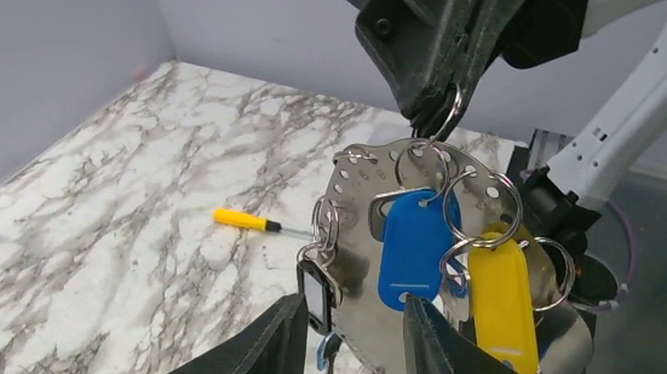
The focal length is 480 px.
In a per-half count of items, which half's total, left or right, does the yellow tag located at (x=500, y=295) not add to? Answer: Left
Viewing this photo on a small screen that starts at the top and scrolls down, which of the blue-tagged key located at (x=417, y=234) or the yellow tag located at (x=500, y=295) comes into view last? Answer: The yellow tag
